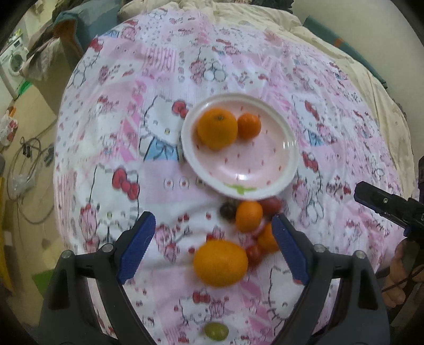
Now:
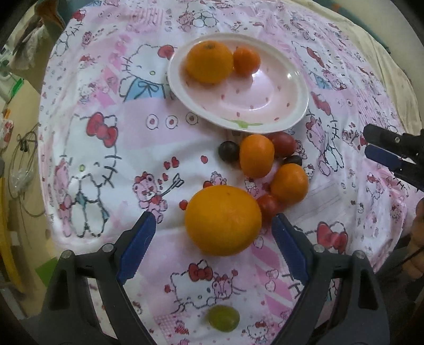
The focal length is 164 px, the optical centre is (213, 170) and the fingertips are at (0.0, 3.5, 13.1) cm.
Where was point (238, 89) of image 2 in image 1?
[239, 153]
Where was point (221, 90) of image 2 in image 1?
[225, 154]
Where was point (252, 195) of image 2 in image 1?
[243, 244]
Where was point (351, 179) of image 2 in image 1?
[328, 228]
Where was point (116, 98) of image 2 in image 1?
[136, 155]
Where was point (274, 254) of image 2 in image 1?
[257, 287]
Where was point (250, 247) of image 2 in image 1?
[239, 281]
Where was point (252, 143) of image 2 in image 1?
[246, 209]
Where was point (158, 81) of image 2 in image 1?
[172, 141]
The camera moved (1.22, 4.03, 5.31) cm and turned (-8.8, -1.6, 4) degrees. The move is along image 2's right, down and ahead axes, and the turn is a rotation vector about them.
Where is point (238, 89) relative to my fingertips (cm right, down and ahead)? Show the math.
In image 1: (239, 153)
Lens distortion: too large to triangulate
Depth ≈ 20.7 cm
Right of the camera ≈ 3.6 cm
Down from the camera ≈ -11.3 cm
From the fingertips = (right, down, depth) - fingertips = (3.6, -11.3, 20.7) - (0.0, 3.5, 13.1) = (3.6, -14.8, 7.6) cm
Would closing now pinch that exact spot? no
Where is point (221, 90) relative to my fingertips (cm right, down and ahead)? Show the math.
In image 1: (225, 154)
Lens distortion: too large to triangulate
Depth ≈ 20.2 cm
Right of the camera ≈ 1.1 cm
Down from the camera ≈ -10.7 cm
From the fingertips = (right, down, depth) - fingertips = (1.1, -10.7, 20.2) - (0.0, 3.5, 13.1) = (1.1, -14.2, 7.1) cm
Would closing now pinch that exact spot? no
